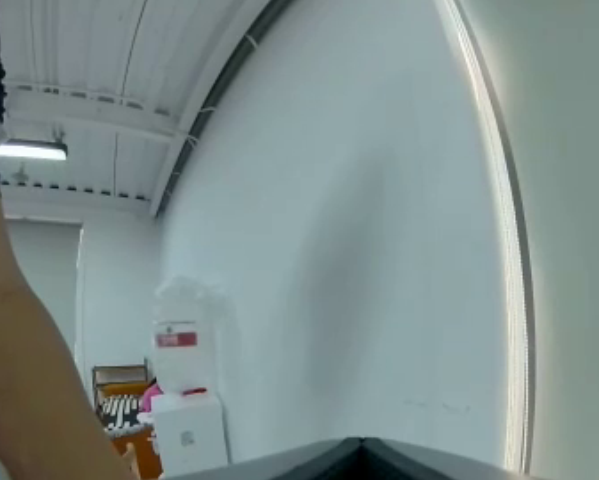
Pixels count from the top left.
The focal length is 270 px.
Who's closer to the camera, pixel x=368, y=285 or pixel x=452, y=255?
(a) pixel x=368, y=285 (b) pixel x=452, y=255
Answer: b
which one closer to camera, pixel x=274, y=402 or pixel x=470, y=290?
(a) pixel x=274, y=402 (b) pixel x=470, y=290
Answer: b
What distance is pixel x=534, y=221 from the camera at?
(a) 361 mm (b) 685 mm
Answer: a
Quick one: depth of pixel x=571, y=454?
(a) 339 mm (b) 584 mm (c) 197 mm
Answer: c
Need depth of pixel x=471, y=345 from the camera.
(a) 453 mm (b) 304 mm
Answer: b
How much is the distance from pixel x=571, y=454 to pixel x=274, y=402?
(a) 1283 mm (b) 754 mm
Answer: b
I need the actual distance from pixel x=471, y=345 to pixel x=534, y=221, not the on-screen one.
(a) 258 mm (b) 180 mm (c) 371 mm
Answer: a
